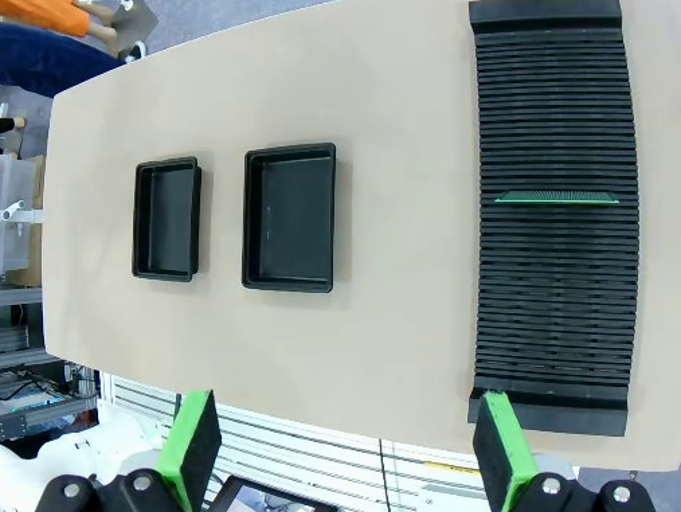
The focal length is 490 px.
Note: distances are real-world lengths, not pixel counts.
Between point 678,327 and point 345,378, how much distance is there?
41.9 centimetres

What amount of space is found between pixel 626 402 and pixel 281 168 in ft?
1.730

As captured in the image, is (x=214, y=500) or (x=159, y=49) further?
(x=159, y=49)

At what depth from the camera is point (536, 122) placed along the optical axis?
1.603ft

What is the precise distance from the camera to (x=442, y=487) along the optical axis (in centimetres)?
68.9

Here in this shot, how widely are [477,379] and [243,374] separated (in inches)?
13.70

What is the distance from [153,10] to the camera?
202.7 centimetres

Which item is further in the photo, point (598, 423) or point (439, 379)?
point (439, 379)

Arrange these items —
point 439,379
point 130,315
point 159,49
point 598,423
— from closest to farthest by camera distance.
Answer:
point 598,423, point 439,379, point 130,315, point 159,49

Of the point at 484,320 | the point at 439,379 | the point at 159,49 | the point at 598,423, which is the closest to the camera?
the point at 598,423

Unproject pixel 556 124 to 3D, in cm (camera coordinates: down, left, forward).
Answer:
(-14.6, -23.8, 47.9)

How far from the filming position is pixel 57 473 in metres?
0.754

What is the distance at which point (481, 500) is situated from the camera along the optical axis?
65.4cm

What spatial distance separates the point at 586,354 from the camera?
466 millimetres

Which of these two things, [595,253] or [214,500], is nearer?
[595,253]

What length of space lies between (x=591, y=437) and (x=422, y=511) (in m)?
0.337

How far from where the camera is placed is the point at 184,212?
0.739m

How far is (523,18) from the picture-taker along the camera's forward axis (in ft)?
1.537

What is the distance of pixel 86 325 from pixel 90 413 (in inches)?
64.87

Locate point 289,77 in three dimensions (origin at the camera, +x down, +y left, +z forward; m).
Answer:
(-0.256, 0.073, 0.653)

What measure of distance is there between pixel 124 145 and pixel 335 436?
2.111 ft

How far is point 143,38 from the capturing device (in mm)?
2020

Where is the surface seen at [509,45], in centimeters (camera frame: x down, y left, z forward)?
(-24.6, -19.6, 49.8)
